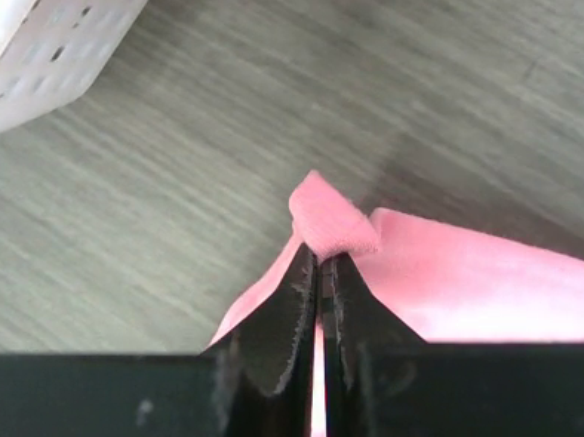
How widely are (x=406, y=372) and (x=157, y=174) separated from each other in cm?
17.7

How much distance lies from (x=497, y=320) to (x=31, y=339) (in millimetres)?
164

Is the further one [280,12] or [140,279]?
[140,279]

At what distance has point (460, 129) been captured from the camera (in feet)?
0.577

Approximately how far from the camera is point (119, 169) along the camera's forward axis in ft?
0.670

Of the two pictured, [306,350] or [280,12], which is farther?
[280,12]

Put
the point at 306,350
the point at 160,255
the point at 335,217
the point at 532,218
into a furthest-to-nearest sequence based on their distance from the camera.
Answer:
the point at 160,255 → the point at 532,218 → the point at 335,217 → the point at 306,350

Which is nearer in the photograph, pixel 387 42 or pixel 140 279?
pixel 387 42

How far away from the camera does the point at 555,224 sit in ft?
0.567

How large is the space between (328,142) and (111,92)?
77 mm

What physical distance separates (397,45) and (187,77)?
70mm

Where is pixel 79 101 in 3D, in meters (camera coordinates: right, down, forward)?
(-0.073, -0.040, 0.204)

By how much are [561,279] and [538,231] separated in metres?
0.016

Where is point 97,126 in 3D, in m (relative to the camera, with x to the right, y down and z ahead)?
(-0.067, -0.032, 0.204)

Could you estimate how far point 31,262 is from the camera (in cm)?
21.7

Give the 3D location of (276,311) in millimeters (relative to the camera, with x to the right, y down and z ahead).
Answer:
(-3, 16, 101)

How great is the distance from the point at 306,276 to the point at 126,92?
0.112 metres

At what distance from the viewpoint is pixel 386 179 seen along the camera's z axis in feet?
0.601

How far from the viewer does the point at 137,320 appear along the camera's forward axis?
0.689 ft

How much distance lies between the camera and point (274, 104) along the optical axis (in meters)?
0.188

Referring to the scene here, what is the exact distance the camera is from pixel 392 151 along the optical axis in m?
0.182

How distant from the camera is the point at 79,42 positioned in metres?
0.156

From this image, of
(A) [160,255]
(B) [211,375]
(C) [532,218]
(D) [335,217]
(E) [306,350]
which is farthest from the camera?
(A) [160,255]
